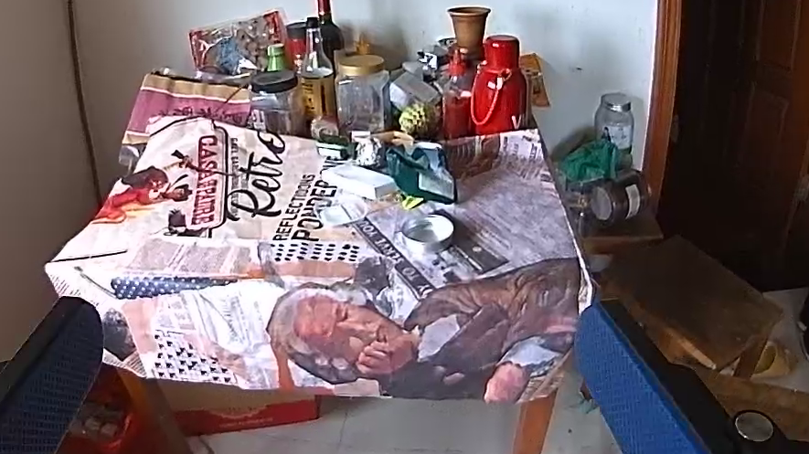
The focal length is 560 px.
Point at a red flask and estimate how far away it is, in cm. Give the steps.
Position in the image: (500, 90)
Edge pixels: (499, 35), (499, 132)
Span in pixels = 132 - 35 = 97 px
Physical span ≈ 17.4 cm
Distance = focal length * physical span / span in pixels = 560 * 17.4 / 97 = 100.5 cm
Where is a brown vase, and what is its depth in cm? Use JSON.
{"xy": [470, 20], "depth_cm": 103.3}
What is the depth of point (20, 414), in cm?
7.5
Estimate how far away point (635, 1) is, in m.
1.161
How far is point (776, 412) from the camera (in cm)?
62.7
